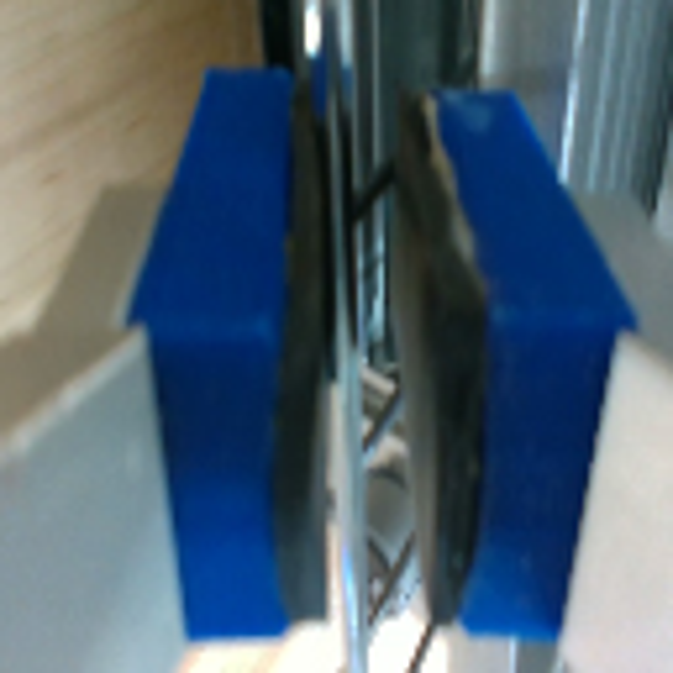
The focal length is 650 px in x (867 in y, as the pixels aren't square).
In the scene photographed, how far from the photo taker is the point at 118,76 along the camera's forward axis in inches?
6.29

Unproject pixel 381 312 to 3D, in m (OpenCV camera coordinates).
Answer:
(0.016, -0.006, 0.244)

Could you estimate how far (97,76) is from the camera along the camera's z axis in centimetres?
15.5

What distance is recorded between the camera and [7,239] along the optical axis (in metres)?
0.147

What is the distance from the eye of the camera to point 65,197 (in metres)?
0.155

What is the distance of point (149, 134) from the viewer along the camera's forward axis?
17.1 cm

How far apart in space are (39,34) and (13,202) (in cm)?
2.8

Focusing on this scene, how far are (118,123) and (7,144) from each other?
0.092 ft

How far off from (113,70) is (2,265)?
4.3 cm

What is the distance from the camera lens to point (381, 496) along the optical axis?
25.4 cm

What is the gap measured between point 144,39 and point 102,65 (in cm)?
1.3

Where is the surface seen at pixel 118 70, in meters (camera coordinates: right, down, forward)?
(-0.053, -0.048, 0.159)

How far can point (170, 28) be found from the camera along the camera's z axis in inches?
6.63

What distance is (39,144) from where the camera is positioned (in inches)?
5.81

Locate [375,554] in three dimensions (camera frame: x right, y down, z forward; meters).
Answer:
(0.014, 0.062, 0.243)

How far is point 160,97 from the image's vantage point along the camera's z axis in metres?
0.171
